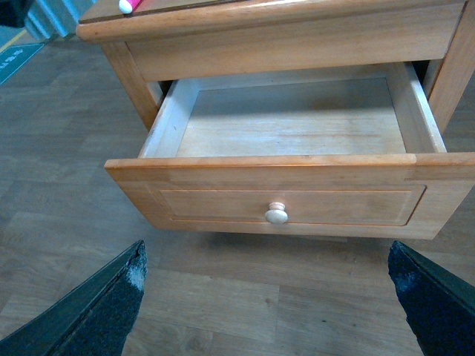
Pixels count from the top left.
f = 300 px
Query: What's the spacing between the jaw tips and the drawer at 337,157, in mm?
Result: 193 mm
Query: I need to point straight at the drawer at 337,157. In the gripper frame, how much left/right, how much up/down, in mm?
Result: 82 mm to the right and 46 mm down
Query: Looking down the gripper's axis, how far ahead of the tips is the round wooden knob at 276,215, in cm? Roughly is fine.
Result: 19 cm
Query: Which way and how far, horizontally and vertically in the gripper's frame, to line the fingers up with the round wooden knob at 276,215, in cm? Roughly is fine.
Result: 3 cm to the right and 13 cm down
